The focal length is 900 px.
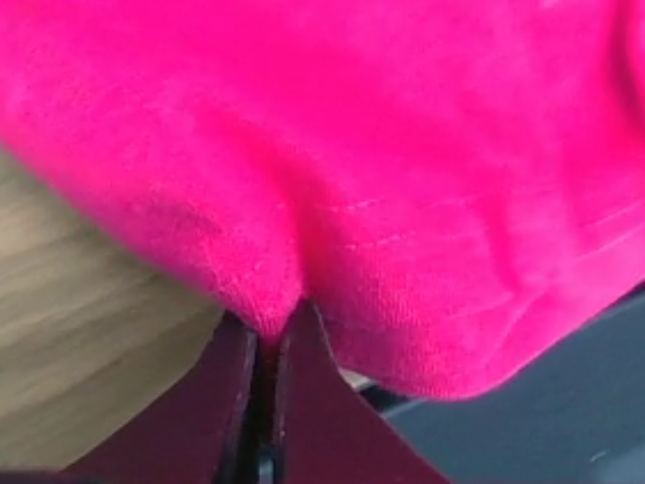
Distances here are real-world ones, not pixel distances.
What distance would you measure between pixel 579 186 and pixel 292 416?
89mm

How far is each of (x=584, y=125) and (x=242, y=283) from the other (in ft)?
0.234

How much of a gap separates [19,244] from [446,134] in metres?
0.071

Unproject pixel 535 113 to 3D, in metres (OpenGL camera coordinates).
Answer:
(0.037, 0.022, -0.156)

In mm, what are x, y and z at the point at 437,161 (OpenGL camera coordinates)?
(19, 14, -151)

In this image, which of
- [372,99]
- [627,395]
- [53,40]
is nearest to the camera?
[53,40]

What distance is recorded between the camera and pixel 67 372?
0.490ft

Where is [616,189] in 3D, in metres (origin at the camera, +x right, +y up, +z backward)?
(0.055, 0.010, -0.168)

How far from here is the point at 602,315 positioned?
19.3 centimetres

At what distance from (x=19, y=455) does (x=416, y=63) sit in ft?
0.304

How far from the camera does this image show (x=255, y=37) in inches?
5.28

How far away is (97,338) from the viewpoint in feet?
0.490

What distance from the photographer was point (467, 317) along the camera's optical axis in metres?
0.154

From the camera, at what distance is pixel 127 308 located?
0.491 ft

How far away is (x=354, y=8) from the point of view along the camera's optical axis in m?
0.138

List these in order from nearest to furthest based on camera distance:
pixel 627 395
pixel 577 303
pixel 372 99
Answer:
pixel 372 99, pixel 577 303, pixel 627 395

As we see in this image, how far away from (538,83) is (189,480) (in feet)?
0.339

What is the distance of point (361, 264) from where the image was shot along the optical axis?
0.473 feet

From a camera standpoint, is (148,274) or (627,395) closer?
(148,274)

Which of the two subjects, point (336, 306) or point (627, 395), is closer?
point (336, 306)

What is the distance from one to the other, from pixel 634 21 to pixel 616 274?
47 mm

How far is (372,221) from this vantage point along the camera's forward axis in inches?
5.68

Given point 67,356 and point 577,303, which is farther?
point 577,303
